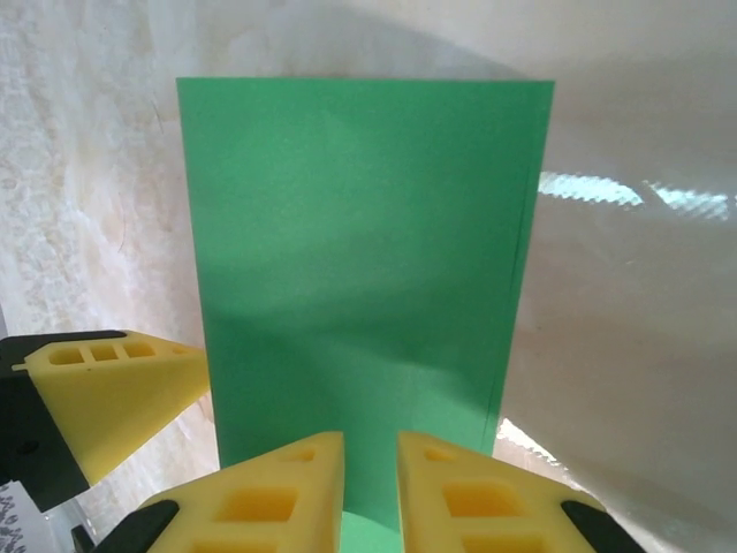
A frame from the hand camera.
| point (x=623, y=36) camera range (centimetres) | 6.8 |
| farther item, point (x=10, y=225) vs point (x=431, y=106) | point (x=10, y=225) |
| farther from lens, point (x=297, y=301) or point (x=667, y=476) | point (x=297, y=301) |
| greater camera distance (point (x=464, y=509), point (x=349, y=139)) | point (x=349, y=139) |
| point (x=464, y=509) to point (x=431, y=106) dist (centimetres) | 7.3 |
| spatial distance point (x=10, y=225) to point (x=349, y=139) (centimetres) | 43.6 |
